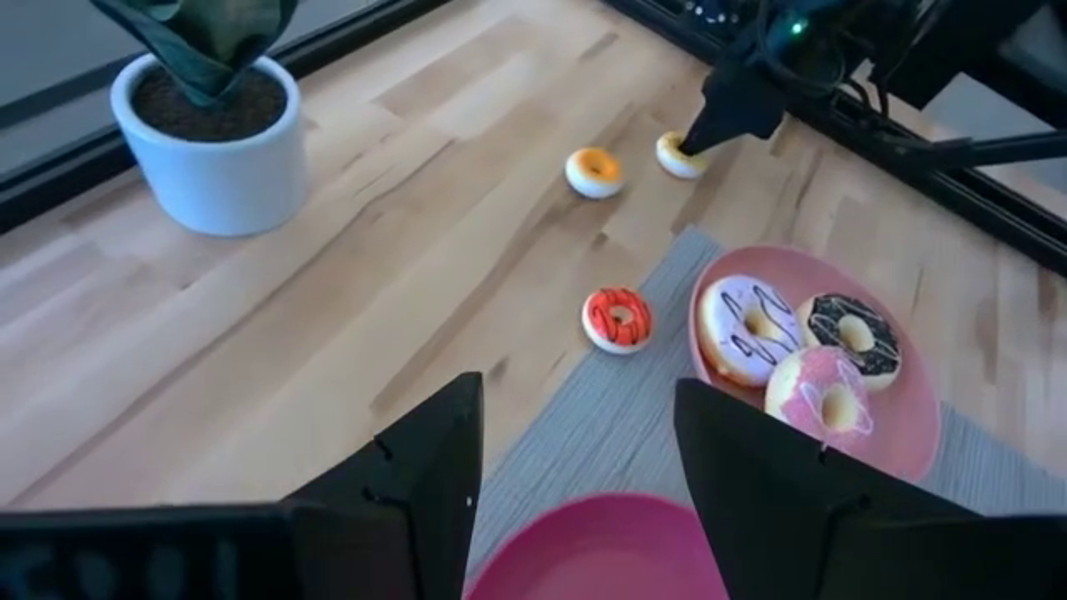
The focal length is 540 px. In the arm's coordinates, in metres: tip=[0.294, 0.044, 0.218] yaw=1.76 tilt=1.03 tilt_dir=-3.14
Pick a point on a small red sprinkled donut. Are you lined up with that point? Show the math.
Small red sprinkled donut: pixel (617, 314)
Going straight down, the gripper lands at: (428, 595)
Error right in the picture ~ 0.120 m
Error up in the picture ~ 0.201 m
Picture right, in the arm's axes = (cos(yaw), sin(yaw)) = (cos(1.76), sin(1.76)) = (-0.188, 0.982)
Picture up, in the arm's axes = (-sin(yaw), cos(yaw)) = (-0.982, -0.188)
Move = error right * picture right + error up * picture up = 0.120 * (-0.188, 0.982) + 0.201 * (-0.982, -0.188) = (-0.220, 0.080) m
Goal = tip + move = (0.294, 0.044) + (-0.220, 0.080) = (0.074, 0.124) m
Distance to move = sqrt((-0.220)**2 + 0.080**2) = 0.234 m
Lined up (within 0.02 m)? 0.234 >= 0.02, so no
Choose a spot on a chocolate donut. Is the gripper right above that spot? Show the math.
Chocolate donut: pixel (842, 324)
Going straight down, the gripper lands at: (428, 595)
Error right in the picture ~ 0.306 m
Error up in the picture ~ 0.206 m
Picture right, in the arm's axes = (cos(yaw), sin(yaw)) = (cos(1.76), sin(1.76)) = (-0.188, 0.982)
Picture up, in the arm's axes = (-sin(yaw), cos(yaw)) = (-0.982, -0.188)
Move = error right * picture right + error up * picture up = 0.306 * (-0.188, 0.982) + 0.206 * (-0.982, -0.188) = (-0.260, 0.262) m
Goal = tip + move = (0.294, 0.044) + (-0.260, 0.262) = (0.034, 0.306) m
Distance to move = sqrt((-0.260)**2 + 0.262**2) = 0.369 m
Lined up (within 0.02 m)? 0.369 >= 0.02, so no
